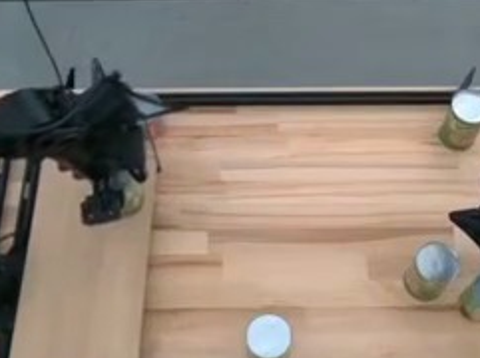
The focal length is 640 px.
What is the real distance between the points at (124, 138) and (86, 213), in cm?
11.9
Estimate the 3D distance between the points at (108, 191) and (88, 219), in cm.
4.8
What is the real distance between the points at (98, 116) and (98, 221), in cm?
16.3
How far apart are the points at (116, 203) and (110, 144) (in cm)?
8.4
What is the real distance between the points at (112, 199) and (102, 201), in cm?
1.4
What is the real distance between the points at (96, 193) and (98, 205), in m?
0.02
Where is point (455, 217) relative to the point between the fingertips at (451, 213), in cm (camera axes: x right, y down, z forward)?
0.4, 0.5, -0.4
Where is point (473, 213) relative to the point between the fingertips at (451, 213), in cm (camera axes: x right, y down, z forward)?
2.9, 0.0, 0.4
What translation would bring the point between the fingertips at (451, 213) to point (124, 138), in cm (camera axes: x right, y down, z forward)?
-43.5, -10.3, 7.8
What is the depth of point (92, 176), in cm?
89.9
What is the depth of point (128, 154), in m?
0.88
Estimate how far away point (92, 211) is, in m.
0.89
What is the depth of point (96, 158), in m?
0.86
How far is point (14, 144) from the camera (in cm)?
73.9
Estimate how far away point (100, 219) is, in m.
0.89
